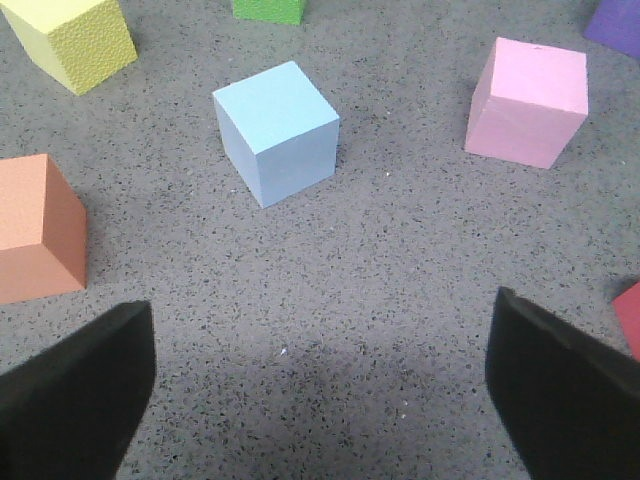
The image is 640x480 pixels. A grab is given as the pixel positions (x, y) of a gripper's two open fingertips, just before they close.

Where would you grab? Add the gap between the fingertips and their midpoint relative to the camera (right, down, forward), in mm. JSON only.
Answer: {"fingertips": [[212, 127], [342, 146]], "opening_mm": 90, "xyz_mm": [-30, -55, 334]}

